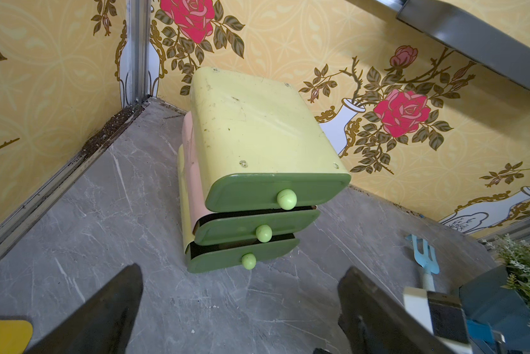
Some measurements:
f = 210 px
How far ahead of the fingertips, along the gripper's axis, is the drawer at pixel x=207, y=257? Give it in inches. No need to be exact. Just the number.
6
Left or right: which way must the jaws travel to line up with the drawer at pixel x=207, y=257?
left
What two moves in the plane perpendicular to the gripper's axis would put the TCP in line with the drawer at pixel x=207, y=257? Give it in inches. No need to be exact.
left by 2, down by 7
